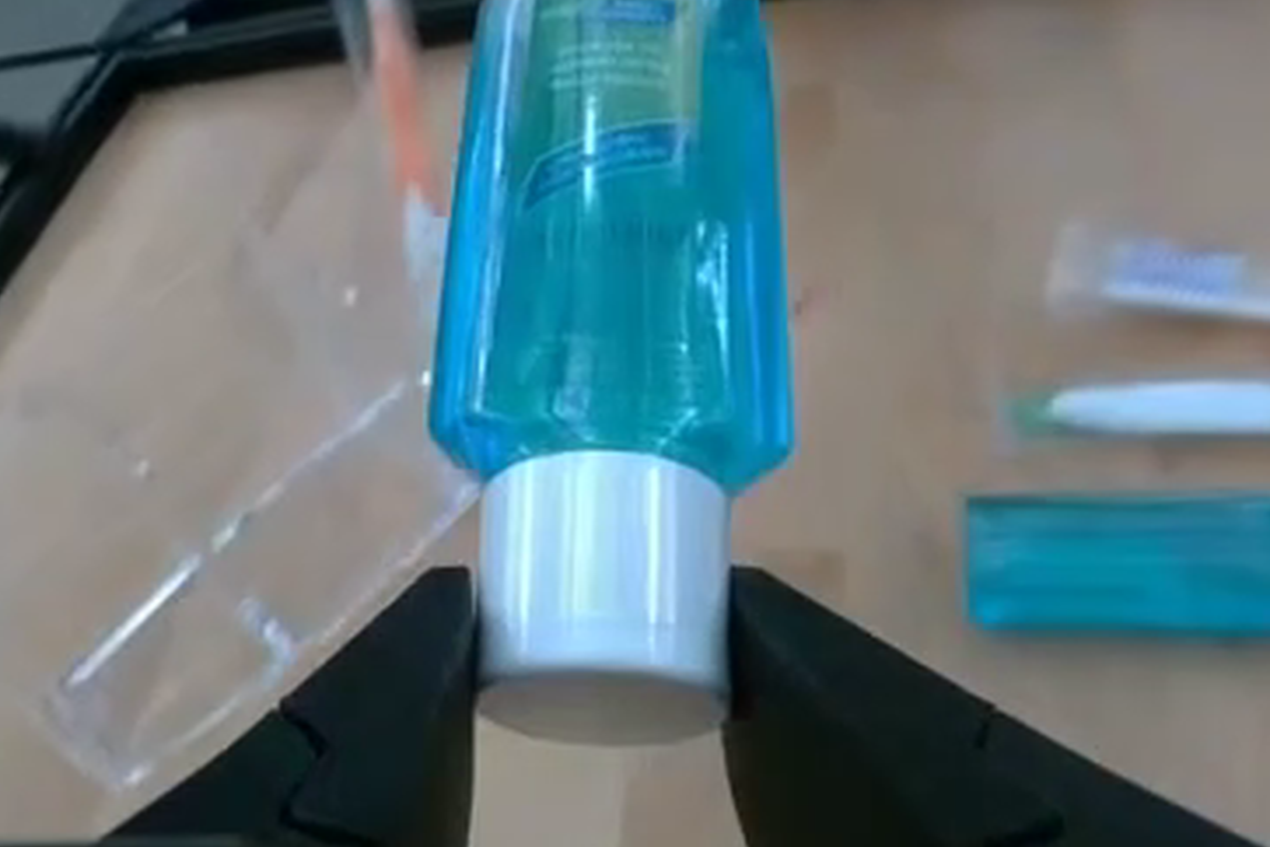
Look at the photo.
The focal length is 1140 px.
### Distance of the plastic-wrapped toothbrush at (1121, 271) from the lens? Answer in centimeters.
31.5cm

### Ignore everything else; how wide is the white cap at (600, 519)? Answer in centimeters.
2.1cm

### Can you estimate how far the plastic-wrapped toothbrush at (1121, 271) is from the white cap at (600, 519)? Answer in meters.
0.281m

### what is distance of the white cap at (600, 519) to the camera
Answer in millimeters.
94mm

